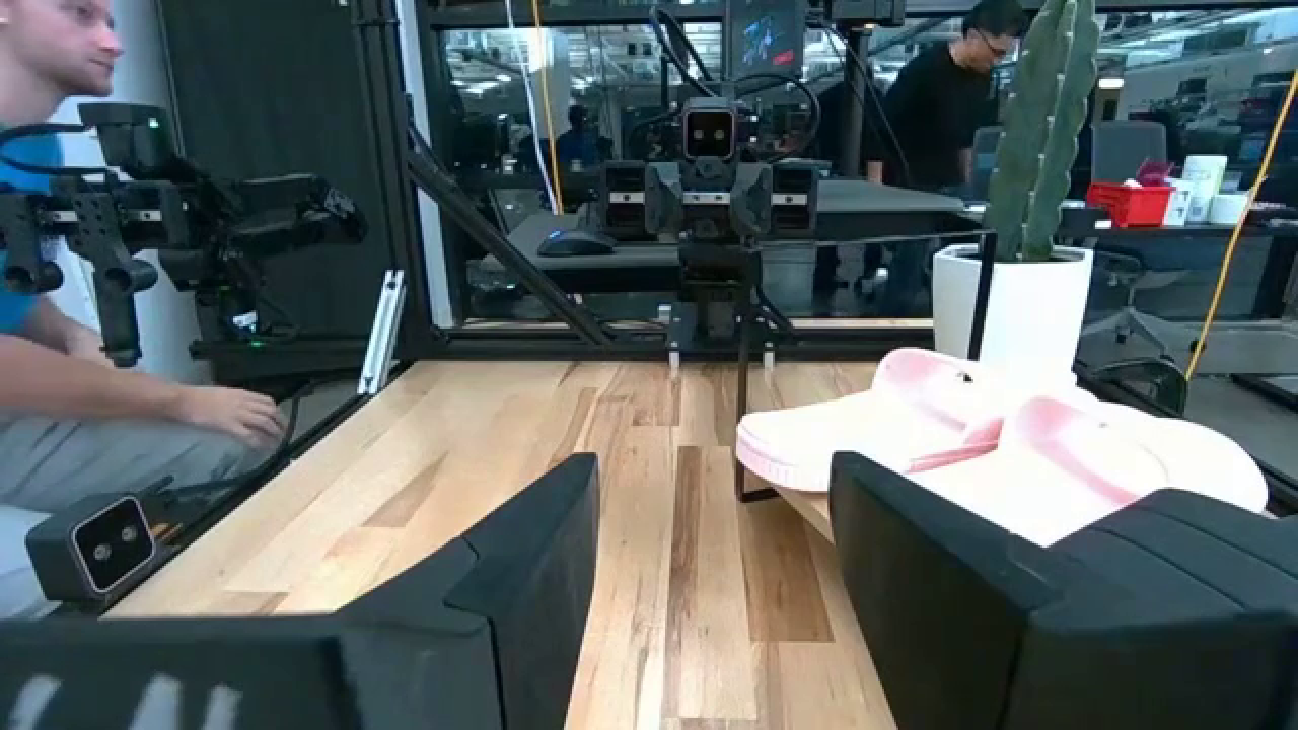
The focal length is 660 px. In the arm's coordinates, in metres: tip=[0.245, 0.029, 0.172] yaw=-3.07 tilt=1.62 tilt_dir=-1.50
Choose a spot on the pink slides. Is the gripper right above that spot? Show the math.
Pink slides: at (974, 447)
Going straight down, the gripper lands: below the picture
Offset right in the picture: about 0.178 m
Offset up in the picture: about 0.263 m
Picture right, in the arm's axes = (cos(yaw), sin(yaw)) = (cos(-3.07), sin(-3.07)) = (-0.997, -0.072)
Picture up, in the arm's axes = (-sin(yaw), cos(yaw)) = (0.072, -0.997)
Move = offset right * picture right + offset up * picture up = 0.178 * (-0.997, -0.072) + 0.263 * (0.072, -0.997) = (-0.159, -0.275) m
New position = tip + move = (0.245, 0.029) + (-0.159, -0.275) = (0.086, -0.246) m
Length of the move = sqrt((-0.159)^2 + (-0.275)^2) = 0.318 m
Lined up (within 0.02 m)? 0.318 >= 0.02, so no
